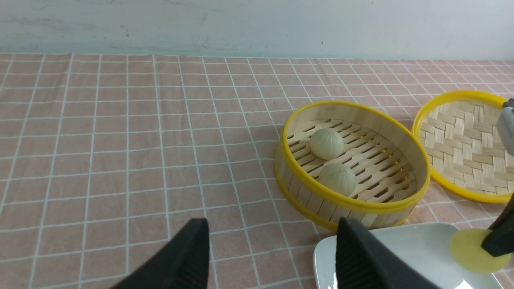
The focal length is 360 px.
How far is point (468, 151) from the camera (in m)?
0.652
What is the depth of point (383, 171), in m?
0.569
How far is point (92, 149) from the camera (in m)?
0.530
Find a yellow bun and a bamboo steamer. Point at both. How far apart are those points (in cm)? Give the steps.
Yellow bun: at (470, 255), depth ~ 43.0 cm
Bamboo steamer: at (384, 155), depth ~ 59.6 cm
Offset in the image plane ~ 12.4 cm
Depth offset = 59.6 - 43.0 = 16.6 cm
Straight-line distance = sqrt(offset in the image plane**2 + depth offset**2) = sqrt(12.4**2 + 16.6**2) = 20.7 cm
